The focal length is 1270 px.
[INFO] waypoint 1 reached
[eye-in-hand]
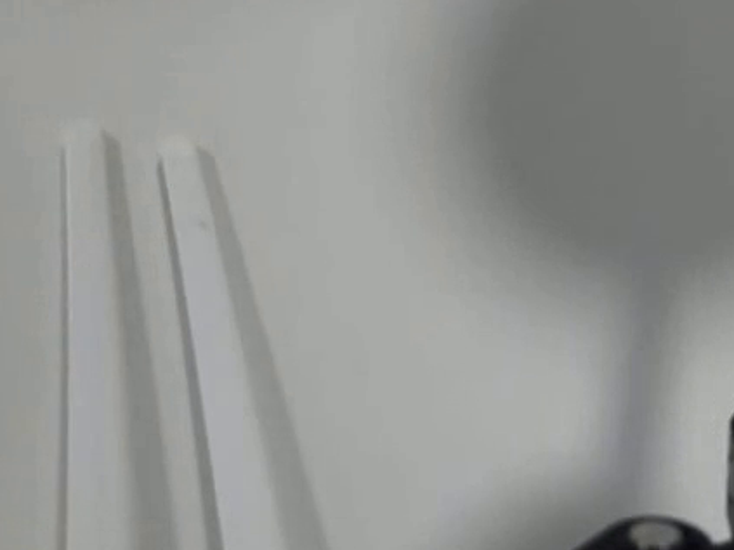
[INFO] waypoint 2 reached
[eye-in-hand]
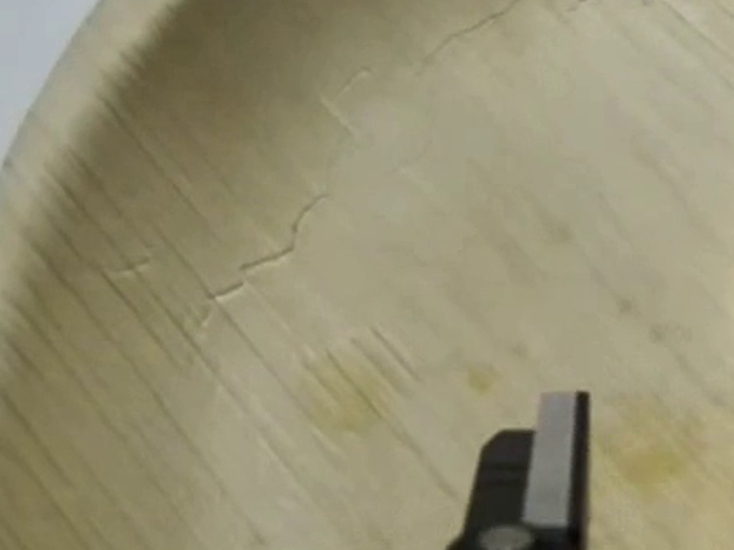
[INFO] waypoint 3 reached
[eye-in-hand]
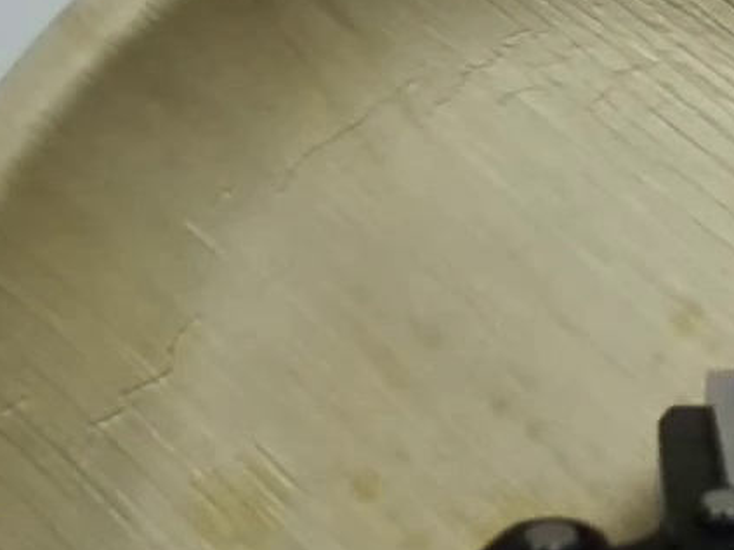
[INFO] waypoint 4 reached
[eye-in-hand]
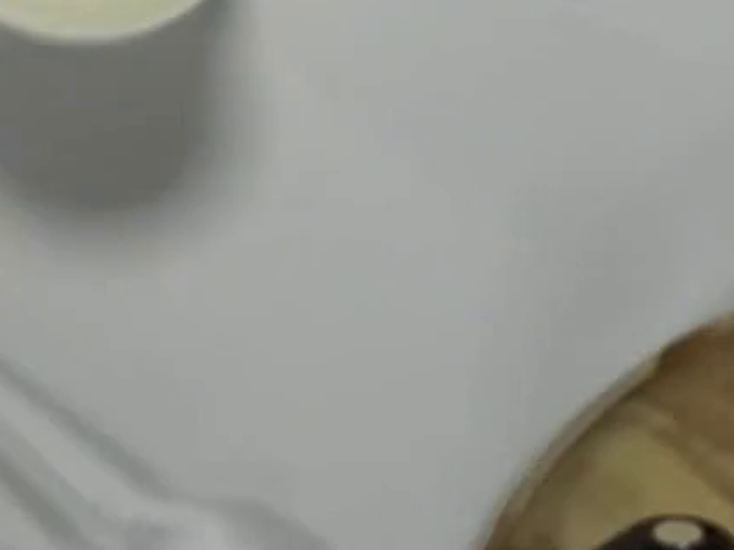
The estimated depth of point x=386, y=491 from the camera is forty-three centimetres.
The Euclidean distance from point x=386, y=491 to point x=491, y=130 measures thirteen centimetres.
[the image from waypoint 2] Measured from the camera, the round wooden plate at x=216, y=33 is nineteen centimetres away.
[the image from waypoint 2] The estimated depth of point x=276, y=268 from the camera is twenty centimetres.
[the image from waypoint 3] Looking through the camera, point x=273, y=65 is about twenty centimetres away.
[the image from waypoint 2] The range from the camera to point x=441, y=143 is twenty centimetres.
